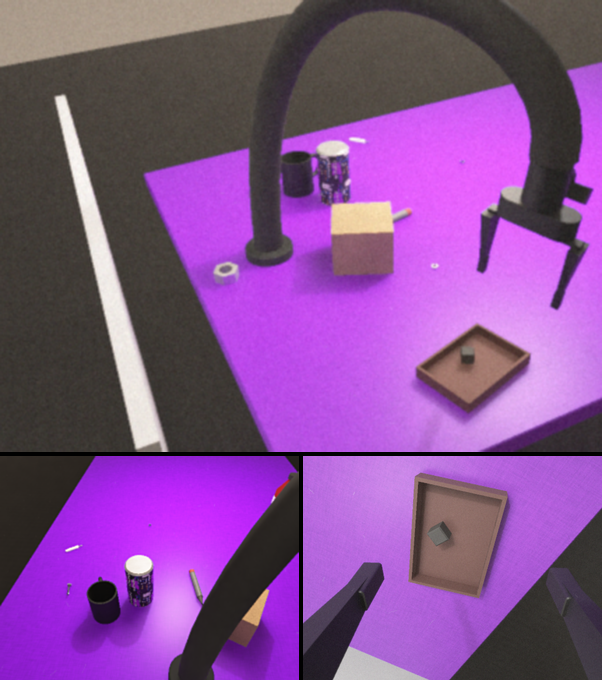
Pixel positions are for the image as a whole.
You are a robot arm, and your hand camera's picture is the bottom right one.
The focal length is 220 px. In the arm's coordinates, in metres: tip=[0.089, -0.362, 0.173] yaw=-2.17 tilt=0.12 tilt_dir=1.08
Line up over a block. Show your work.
Block: at (439, 534)
Spot straight below the gripper: (481, 502)
Error right in the picture ≈ -0.042 m
Error up in the picture ≈ -0.031 m
Picture right, in the arm's axes = (cos(yaw), sin(yaw)) = (cos(-2.17), sin(-2.17)) = (-0.564, -0.826)
Picture up, in the arm's axes = (-sin(yaw), cos(yaw)) = (0.826, -0.564)
Move = error right · picture right + error up · picture up = -0.042 · (-0.564, -0.826) + (-0.031) · (0.826, -0.564) = (-0.002, 0.052) m
New position = tip + move = (0.089, -0.362) + (-0.002, 0.052) = (0.087, -0.310) m
Length of the move = √((-0.002)² + 0.052²) = 0.052 m
Lined up before the move (within 0.02 m)? 0.052 ≥ 0.02, so no
